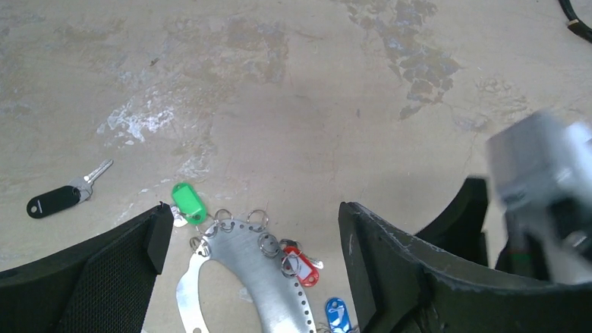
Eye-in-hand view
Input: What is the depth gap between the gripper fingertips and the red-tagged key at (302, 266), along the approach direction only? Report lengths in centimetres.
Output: 5.9 centimetres
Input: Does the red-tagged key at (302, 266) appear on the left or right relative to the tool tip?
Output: right
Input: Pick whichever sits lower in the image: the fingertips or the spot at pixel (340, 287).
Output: the spot at pixel (340, 287)
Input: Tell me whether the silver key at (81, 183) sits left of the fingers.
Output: yep
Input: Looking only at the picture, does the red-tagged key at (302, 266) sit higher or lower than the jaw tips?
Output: lower
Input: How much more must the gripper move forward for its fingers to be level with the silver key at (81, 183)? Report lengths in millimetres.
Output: 114 millimetres
